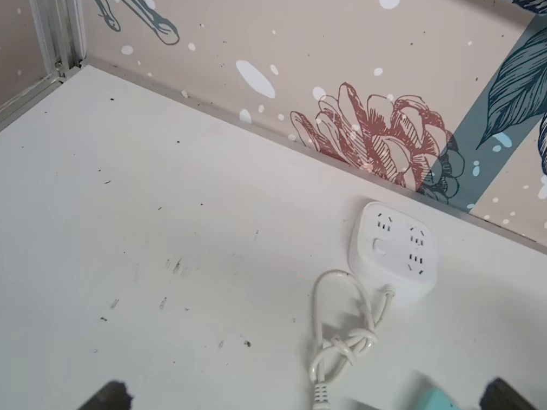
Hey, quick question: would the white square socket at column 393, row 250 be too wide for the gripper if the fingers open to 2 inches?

Yes.

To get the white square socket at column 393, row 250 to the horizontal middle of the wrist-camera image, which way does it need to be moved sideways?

left

